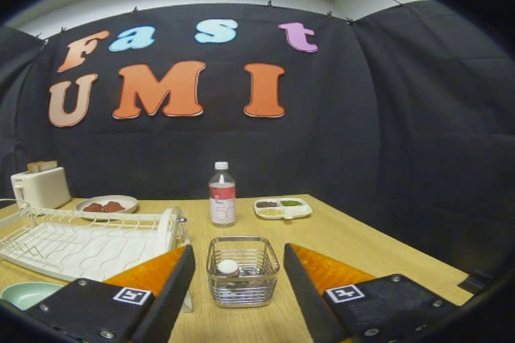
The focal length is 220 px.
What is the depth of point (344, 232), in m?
0.440
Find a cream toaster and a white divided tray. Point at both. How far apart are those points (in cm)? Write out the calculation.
Cream toaster: pixel (53, 192), depth: about 51.9 cm
White divided tray: pixel (281, 212), depth: about 55.3 cm
Gap in the image plane: about 69.7 cm
Depth gap = 55.3 - 51.9 = 3.4 cm
Distance = sqrt(gap in the image plane^2 + depth gap^2) = sqrt(69.7^2 + 3.4^2) = 69.8 cm
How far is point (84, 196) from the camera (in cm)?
72.7
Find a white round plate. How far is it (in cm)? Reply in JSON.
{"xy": [124, 202], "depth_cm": 63.3}
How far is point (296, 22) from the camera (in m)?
0.686
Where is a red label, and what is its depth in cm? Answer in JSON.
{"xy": [218, 193], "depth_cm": 47.3}
